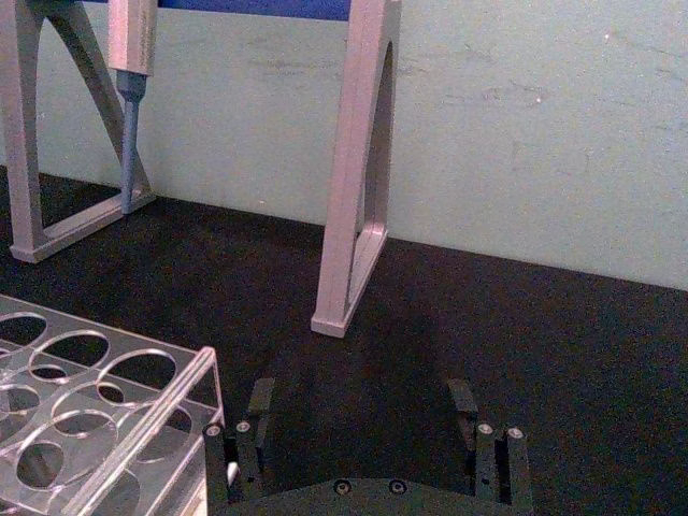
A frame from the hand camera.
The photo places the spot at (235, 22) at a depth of 401 millimeters.
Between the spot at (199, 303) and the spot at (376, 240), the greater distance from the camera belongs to the spot at (376, 240).
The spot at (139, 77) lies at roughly 285 millimeters from the camera.
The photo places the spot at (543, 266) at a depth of 419 millimeters.
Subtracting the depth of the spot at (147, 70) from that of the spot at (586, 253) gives 126 millimeters.
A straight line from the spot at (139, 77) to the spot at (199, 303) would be 169 millimeters long.
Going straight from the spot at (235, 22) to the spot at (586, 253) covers 405 millimeters.
